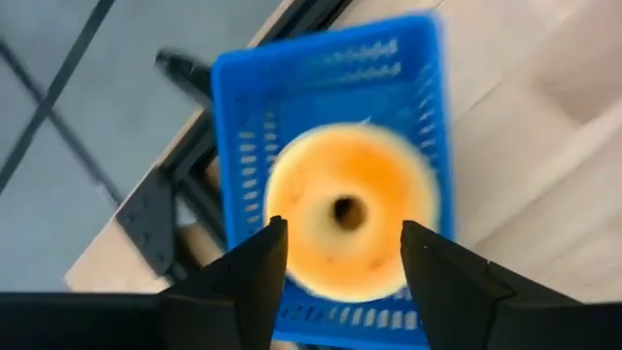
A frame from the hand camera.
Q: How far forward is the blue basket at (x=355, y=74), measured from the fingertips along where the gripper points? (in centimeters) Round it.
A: 9
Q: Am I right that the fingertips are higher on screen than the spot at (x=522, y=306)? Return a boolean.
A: true
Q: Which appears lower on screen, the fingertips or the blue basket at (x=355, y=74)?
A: the fingertips
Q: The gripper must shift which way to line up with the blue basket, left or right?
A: right
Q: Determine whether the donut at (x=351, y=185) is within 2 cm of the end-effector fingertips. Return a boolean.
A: false
